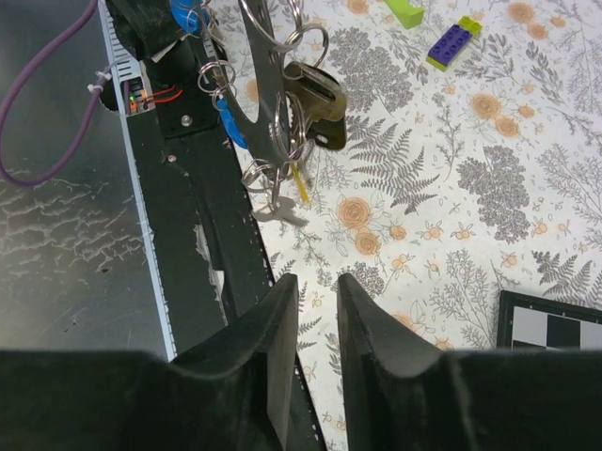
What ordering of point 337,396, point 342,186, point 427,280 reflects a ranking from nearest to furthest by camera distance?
point 337,396 < point 427,280 < point 342,186

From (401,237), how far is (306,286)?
0.416ft

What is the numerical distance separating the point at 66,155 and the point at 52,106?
0.088 m

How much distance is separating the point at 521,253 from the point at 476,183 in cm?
10.0

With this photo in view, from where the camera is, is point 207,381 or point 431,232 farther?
point 431,232

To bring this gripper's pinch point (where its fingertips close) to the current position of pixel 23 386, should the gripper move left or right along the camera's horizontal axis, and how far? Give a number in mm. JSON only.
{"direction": "left", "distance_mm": 28}

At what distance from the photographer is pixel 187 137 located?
1.740ft

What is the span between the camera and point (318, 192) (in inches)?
19.81

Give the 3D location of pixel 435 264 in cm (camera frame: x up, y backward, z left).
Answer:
(-4.6, -46.8, -15.6)

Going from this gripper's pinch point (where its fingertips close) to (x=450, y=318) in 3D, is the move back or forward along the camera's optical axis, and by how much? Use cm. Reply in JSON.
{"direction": "forward", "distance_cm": 29.8}

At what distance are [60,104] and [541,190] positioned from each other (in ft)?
2.084

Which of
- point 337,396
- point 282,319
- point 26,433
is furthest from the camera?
point 337,396

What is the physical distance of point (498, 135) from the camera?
522mm

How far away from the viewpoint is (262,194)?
1.653 ft

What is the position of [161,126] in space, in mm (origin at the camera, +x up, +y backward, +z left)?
(127, -531, 179)

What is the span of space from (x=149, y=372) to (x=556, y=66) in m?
0.686

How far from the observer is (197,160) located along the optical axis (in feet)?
1.703

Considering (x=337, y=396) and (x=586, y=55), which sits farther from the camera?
(x=586, y=55)

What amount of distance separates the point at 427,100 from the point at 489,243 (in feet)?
0.692

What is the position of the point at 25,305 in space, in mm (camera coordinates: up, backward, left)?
(-90, -464, 308)

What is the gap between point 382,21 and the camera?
1.940ft

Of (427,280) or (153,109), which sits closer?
(427,280)

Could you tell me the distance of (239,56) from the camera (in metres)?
0.576

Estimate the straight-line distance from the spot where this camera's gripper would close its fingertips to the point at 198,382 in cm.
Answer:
11.1

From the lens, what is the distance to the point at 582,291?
17.76 inches

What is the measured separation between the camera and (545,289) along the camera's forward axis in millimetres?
453

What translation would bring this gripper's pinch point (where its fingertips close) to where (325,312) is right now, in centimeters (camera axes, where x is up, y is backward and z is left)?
(-7.7, -30.5, -2.2)
